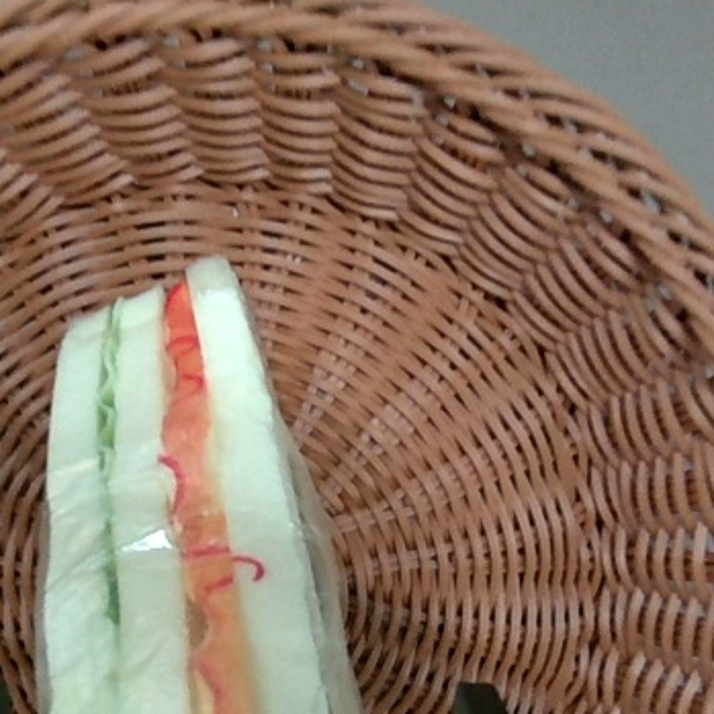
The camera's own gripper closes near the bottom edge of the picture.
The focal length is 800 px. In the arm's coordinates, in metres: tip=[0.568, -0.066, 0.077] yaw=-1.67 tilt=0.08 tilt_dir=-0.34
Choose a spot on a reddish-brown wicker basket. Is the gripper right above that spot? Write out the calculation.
Reddish-brown wicker basket: pixel (534, 383)
Where the gripper would land: (239, 700)
Offset right in the picture ≈ 0.081 m
Offset up in the picture ≈ 0.063 m
Picture right, in the arm's axes = (cos(yaw), sin(yaw)) = (cos(-1.67), sin(-1.67)) = (-0.099, -0.995)
Picture up, in the arm's axes = (-sin(yaw), cos(yaw)) = (0.995, -0.099)
Move = offset right · picture right + offset up · picture up = 0.081 · (-0.099, -0.995) + 0.063 · (0.995, -0.099) = (0.055, -0.087) m
Goal = tip + move = (0.568, -0.066) + (0.055, -0.087) = (0.623, -0.153) m
Distance to move = √(0.055² + (-0.087)²) = 0.103 m
Lined up (within 0.02 m)? 0.103 ≥ 0.02, so no
